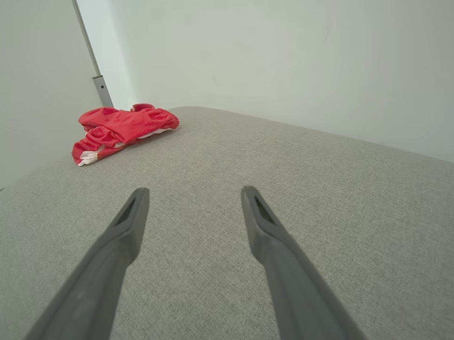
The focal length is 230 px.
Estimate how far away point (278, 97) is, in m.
0.59
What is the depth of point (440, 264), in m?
0.16
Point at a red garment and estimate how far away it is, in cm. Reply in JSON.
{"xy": [117, 128], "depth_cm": 40.4}
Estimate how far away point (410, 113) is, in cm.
41.2
